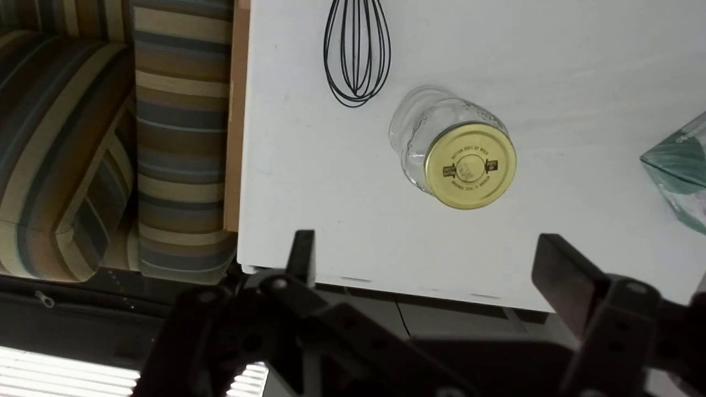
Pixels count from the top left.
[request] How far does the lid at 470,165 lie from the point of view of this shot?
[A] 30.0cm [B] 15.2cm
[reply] A
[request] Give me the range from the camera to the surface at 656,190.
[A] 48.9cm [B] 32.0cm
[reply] A
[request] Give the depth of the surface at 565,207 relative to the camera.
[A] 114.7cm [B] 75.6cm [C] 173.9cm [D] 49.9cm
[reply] D
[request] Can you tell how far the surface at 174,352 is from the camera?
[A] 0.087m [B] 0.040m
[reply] A
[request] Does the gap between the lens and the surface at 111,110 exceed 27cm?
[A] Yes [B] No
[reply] A
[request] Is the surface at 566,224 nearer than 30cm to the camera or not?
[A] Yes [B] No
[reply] B
